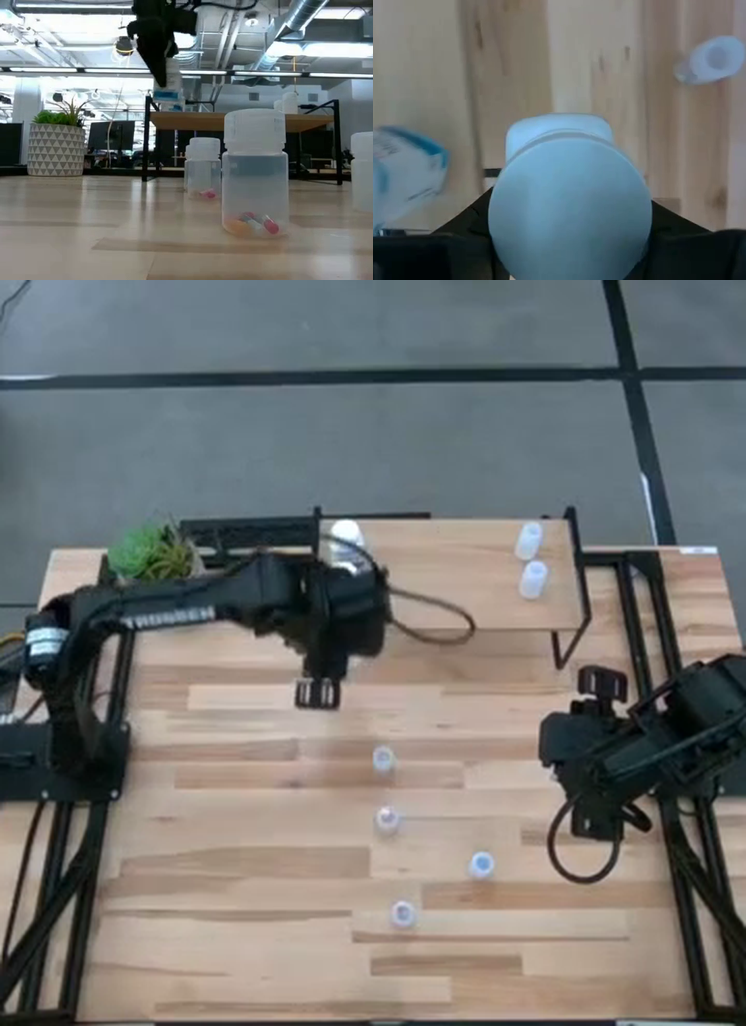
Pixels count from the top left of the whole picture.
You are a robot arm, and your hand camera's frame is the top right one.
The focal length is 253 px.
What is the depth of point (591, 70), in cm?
26.8
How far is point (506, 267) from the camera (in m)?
0.064
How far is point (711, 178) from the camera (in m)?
0.256
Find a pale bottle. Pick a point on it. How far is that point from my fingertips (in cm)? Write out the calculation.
Where the fingertips would meet: pixel (554, 186), depth ≈ 11.0 cm
Pale bottle: pixel (711, 61), depth ≈ 18.9 cm
Forward = object depth - fingertip depth = 18.9 - 11.0 = 7.9 cm
Right of the fingertips ≈ 12.7 cm
Down from the fingertips ≈ -8.1 cm
Distance = sqrt(forward^2 + right^2 + down^2) = sqrt(7.9^2 + 12.7^2 + (-8.1)^2) = 17.0 cm
